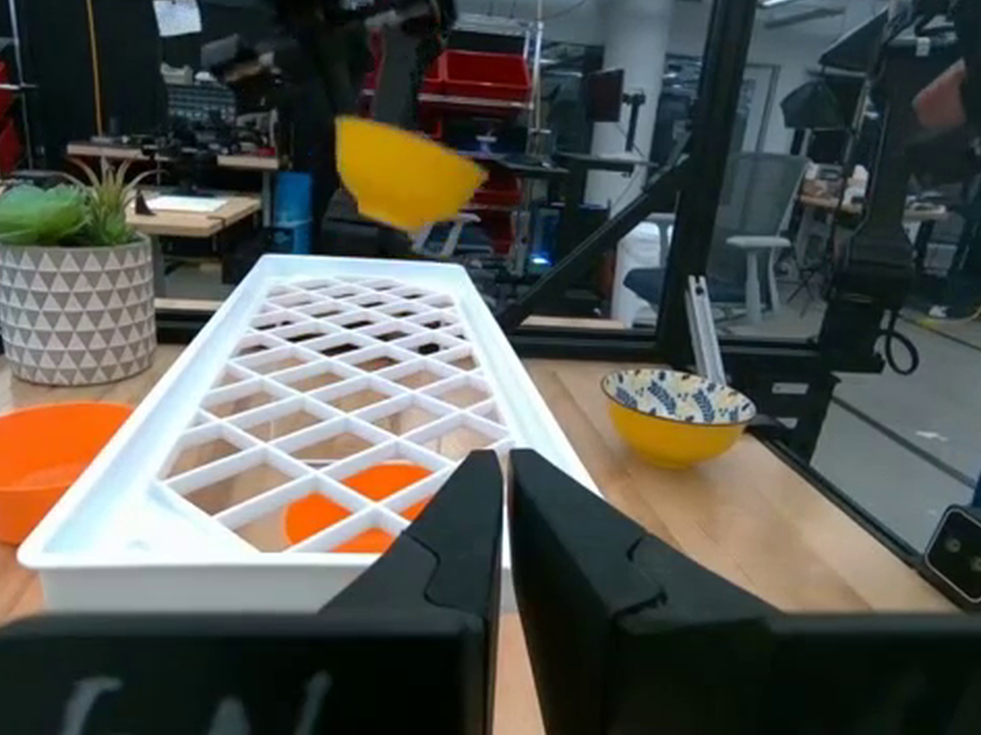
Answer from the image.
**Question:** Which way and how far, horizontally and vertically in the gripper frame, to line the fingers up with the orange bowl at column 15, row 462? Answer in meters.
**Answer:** Move the gripper 0.290 meters left and 0.148 meters down.

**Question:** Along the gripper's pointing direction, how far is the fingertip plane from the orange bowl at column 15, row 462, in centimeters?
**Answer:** Approx. 28.6 centimeters.

